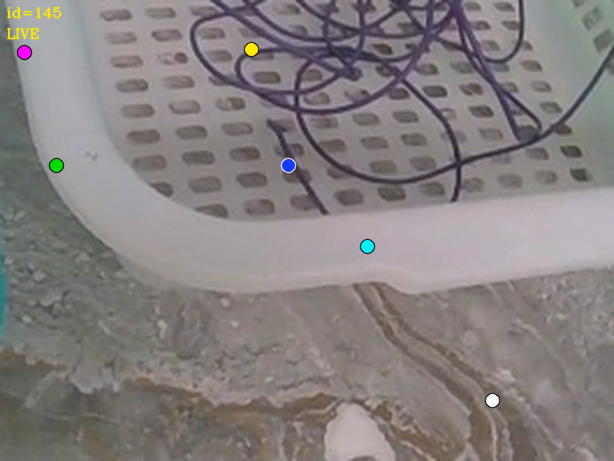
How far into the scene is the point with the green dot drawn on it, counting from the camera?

Approximately 15.6 cm.

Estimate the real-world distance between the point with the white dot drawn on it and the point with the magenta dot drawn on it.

Approximately 18.9 cm.

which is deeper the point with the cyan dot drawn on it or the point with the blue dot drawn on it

The point with the blue dot drawn on it.

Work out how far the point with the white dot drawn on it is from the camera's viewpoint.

Approximately 29.3 cm.

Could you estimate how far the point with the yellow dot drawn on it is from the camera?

Approximately 30.7 cm.

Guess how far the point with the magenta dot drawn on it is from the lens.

Approximately 16.4 cm.

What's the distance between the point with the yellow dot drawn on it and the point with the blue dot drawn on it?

Approximately 4.4 cm.

